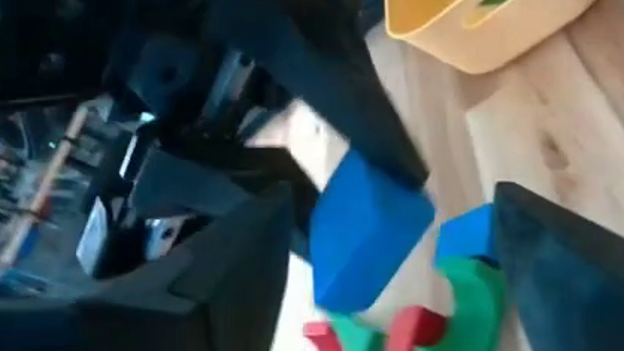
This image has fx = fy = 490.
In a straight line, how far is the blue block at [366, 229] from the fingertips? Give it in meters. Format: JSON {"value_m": 0.009}
